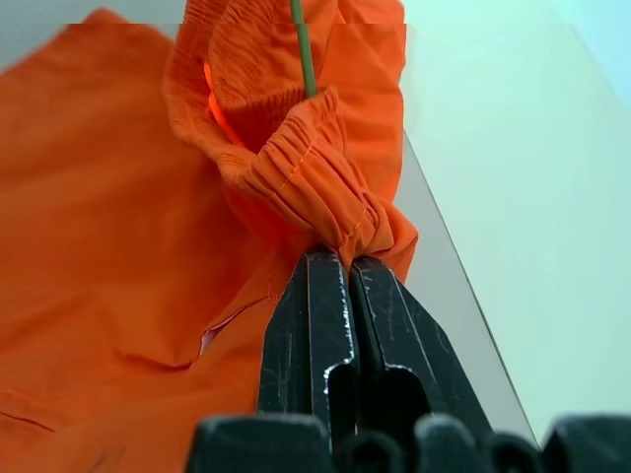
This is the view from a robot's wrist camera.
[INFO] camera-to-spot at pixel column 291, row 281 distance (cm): 7
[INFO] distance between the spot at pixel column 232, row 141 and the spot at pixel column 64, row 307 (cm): 12
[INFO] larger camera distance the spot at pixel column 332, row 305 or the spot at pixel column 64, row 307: spot at pixel column 64, row 307
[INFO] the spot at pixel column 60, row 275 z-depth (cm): 19
